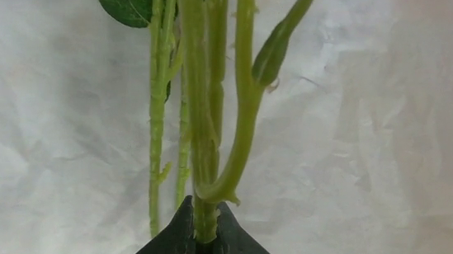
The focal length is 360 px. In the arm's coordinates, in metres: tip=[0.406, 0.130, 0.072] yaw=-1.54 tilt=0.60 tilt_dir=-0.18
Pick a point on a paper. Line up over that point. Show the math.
Paper: pixel (399, 176)
Where the gripper would land: (191, 160)
Error right in the picture ≈ 0.140 m
Error up in the picture ≈ -0.020 m
Picture right, in the arm's axes = (cos(yaw), sin(yaw)) = (cos(-1.54), sin(-1.54)) = (0.031, -1.000)
Picture up, in the arm's axes = (-sin(yaw), cos(yaw)) = (1.000, 0.031)
Move = error right × picture right + error up × picture up = 0.140 × (0.031, -1.000) + (-0.020) × (1.000, 0.031) = (-0.016, -0.141) m
New position = tip + move = (0.406, 0.130) + (-0.016, -0.141) = (0.390, -0.011) m
Length of the move = √((-0.016)² + (-0.141)²) = 0.142 m
Lined up to begin with (within 0.02 m)? 0.142 ≥ 0.02, so no
